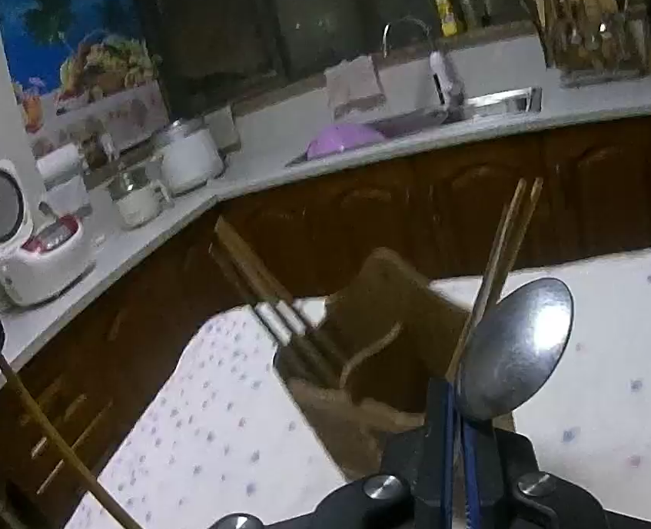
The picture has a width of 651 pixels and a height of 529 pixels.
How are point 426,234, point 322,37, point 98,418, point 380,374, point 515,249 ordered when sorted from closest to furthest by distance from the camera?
point 515,249 → point 380,374 → point 98,418 → point 426,234 → point 322,37

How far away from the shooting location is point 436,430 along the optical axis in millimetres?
97

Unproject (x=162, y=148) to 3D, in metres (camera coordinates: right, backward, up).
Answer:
(-0.677, -1.799, 0.455)

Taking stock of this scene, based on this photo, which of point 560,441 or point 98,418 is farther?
point 98,418

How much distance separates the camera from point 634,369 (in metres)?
0.342

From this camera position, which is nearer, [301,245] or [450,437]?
[450,437]

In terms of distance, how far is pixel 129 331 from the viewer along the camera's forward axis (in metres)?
1.246

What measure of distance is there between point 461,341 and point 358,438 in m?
0.105

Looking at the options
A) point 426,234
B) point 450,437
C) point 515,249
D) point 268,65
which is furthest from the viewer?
point 268,65

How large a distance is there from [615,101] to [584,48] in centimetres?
32.6

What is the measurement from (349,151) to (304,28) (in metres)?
0.914

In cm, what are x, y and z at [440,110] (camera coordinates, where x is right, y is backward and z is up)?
(39.3, -159.4, 55.3)

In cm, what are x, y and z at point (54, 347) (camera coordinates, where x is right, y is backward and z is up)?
(-69.4, -103.1, -19.3)

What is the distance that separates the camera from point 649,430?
0.926ft

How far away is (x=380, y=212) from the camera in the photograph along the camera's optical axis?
138.6cm

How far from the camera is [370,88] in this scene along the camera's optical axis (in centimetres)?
174.7

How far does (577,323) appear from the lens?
426 millimetres

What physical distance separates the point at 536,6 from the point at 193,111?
1734 mm

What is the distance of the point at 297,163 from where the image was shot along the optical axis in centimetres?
151.8

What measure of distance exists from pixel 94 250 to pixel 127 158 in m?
0.608

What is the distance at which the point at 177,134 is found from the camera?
5.859 ft

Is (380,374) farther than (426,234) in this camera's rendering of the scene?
No

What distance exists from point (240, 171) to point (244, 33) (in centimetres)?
77.5
